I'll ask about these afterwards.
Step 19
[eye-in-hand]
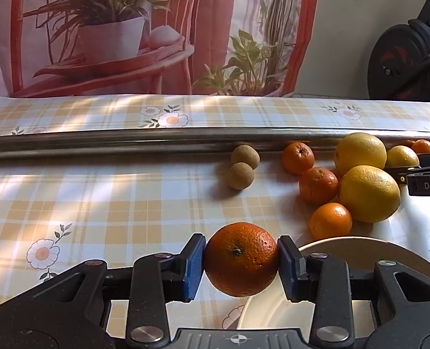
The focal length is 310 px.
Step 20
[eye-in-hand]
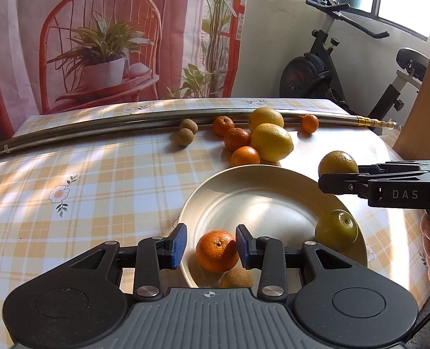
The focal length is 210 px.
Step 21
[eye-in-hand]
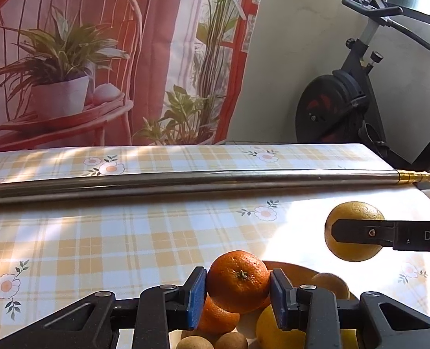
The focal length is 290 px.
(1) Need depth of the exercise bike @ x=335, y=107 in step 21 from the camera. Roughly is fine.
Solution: 124 centimetres
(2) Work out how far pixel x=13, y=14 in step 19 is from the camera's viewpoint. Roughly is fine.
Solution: 39 centimetres
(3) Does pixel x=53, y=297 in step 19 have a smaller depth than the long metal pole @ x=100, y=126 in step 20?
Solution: yes
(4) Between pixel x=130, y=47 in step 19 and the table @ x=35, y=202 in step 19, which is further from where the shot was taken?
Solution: pixel x=130, y=47 in step 19
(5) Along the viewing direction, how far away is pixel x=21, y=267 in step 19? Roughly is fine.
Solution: 22 centimetres
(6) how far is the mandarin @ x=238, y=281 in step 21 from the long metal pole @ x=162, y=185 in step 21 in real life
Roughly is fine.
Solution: 25 centimetres
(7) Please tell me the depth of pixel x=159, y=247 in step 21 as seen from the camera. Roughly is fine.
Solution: 30 centimetres
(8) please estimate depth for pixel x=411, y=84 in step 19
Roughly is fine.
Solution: 105 centimetres
